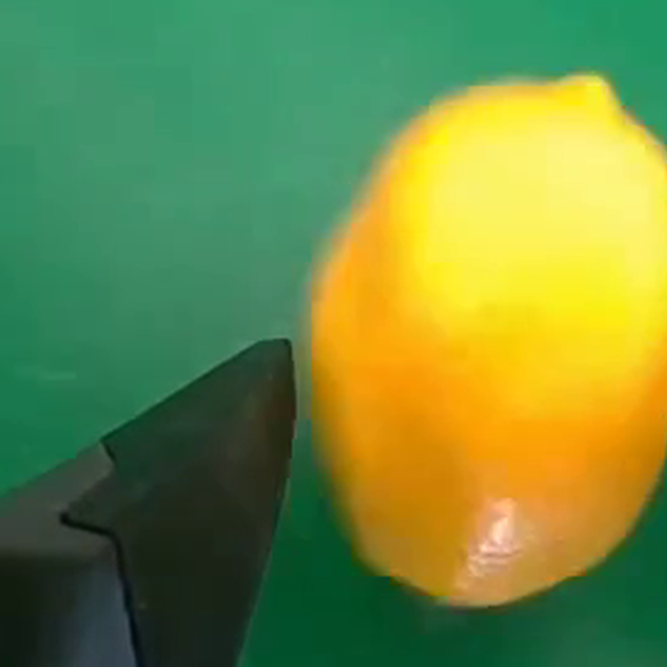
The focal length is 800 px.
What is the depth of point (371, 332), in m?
0.092
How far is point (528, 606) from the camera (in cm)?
12.2
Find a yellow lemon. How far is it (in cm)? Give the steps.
Position in the image: (508, 290)
Opposite edges: (498, 84), (516, 597)
Apparent size = √((516 − 498)² + (597 − 84)²) = 513 px
Real size ≈ 6.2 cm
Depth = focal length × real size ÷ apparent size = 800 × 6.2 ÷ 513 = 9.7 cm
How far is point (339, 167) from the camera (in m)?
0.138
